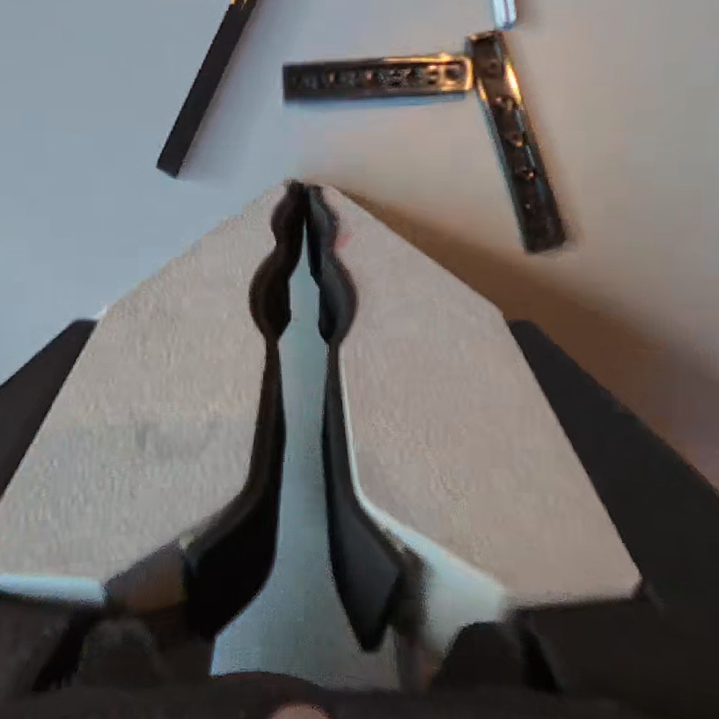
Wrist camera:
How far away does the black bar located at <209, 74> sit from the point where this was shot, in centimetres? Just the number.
14.2

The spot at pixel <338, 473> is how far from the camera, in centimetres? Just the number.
7.8

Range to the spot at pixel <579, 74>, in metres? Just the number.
0.151

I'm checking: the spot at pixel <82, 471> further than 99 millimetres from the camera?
nope

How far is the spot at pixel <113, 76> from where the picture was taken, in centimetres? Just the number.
14.6

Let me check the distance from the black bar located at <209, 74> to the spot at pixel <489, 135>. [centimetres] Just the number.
6.2

